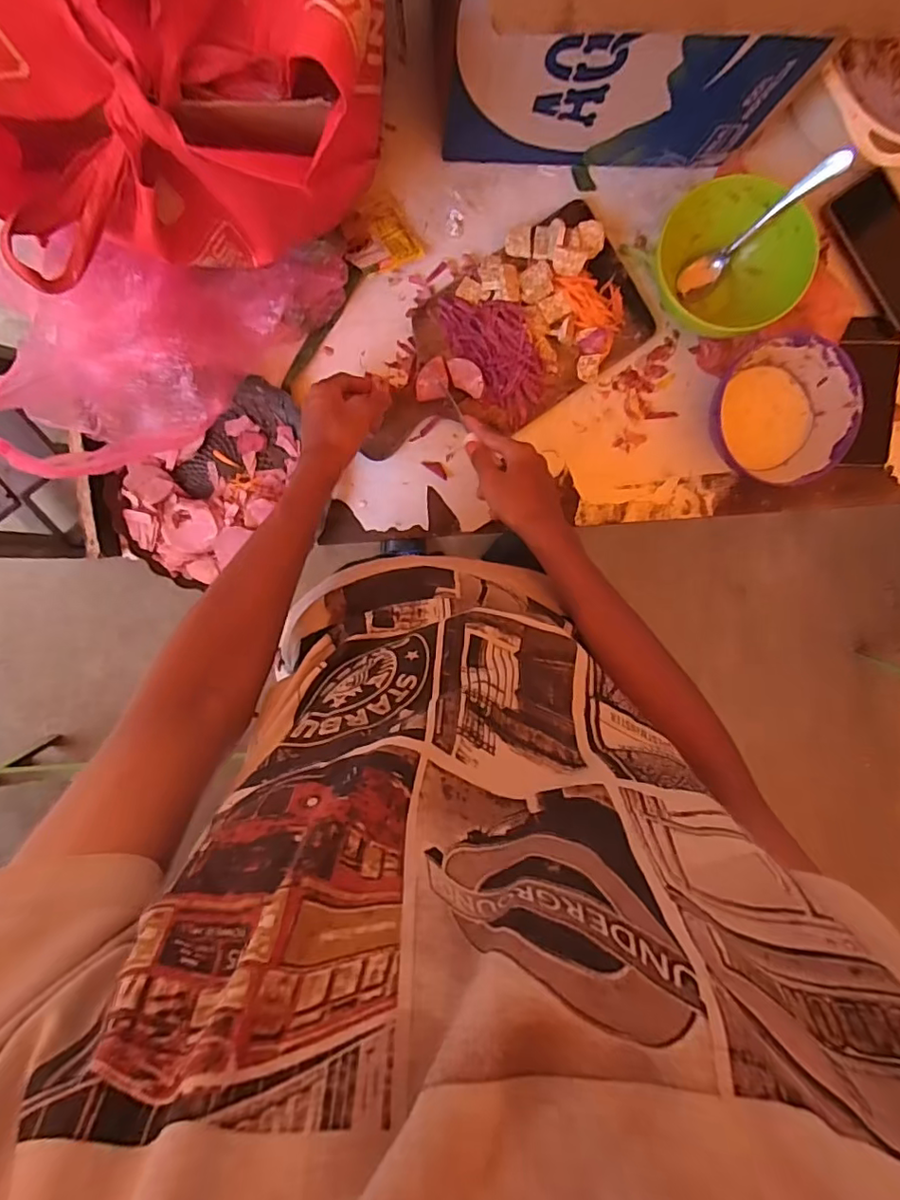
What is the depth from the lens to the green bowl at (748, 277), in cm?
59.8
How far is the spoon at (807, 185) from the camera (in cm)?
58.8
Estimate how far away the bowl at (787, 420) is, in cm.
63.3
